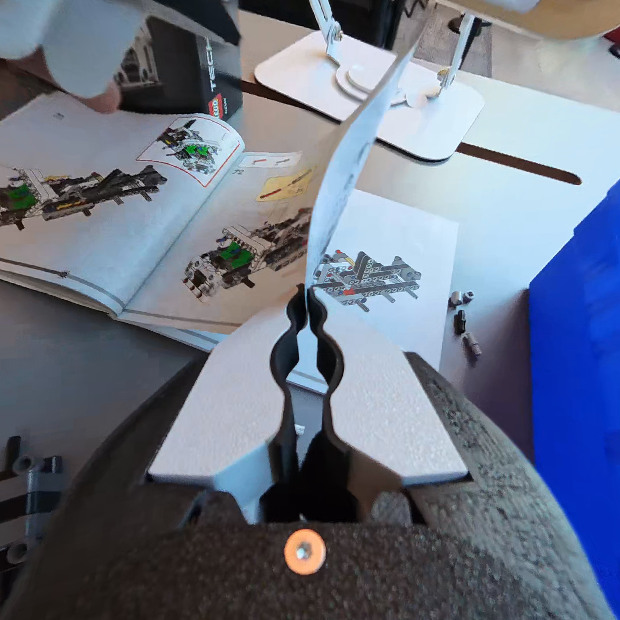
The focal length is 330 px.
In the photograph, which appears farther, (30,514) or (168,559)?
(30,514)

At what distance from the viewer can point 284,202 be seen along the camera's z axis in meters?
0.259

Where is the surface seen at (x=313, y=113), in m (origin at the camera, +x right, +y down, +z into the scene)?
(0.005, -0.196, 0.339)

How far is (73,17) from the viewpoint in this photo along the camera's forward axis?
13.4cm

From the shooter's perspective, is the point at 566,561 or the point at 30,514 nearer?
the point at 566,561

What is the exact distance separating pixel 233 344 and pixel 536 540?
0.081 metres

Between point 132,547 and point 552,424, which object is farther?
point 552,424

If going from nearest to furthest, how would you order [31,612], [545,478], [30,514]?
[31,612], [30,514], [545,478]

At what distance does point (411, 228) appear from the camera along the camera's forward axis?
265 millimetres

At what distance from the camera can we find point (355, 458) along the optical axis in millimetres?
69

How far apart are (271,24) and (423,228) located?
0.360 m

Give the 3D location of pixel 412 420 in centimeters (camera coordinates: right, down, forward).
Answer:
(2.4, 2.5, 7.4)

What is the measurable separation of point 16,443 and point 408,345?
0.699 ft

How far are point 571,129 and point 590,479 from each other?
0.406m

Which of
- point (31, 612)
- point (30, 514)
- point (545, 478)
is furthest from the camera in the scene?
point (545, 478)

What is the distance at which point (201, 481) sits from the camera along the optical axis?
0.062 m

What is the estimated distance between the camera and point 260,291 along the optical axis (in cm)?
21.3

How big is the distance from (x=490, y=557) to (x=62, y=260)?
23.0cm

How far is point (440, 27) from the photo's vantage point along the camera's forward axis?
230.4 centimetres

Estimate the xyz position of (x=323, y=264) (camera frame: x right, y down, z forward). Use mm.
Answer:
(10, -32, 236)

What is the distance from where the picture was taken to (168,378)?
184mm

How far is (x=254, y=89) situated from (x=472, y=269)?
0.282m

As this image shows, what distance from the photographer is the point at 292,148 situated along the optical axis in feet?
0.999
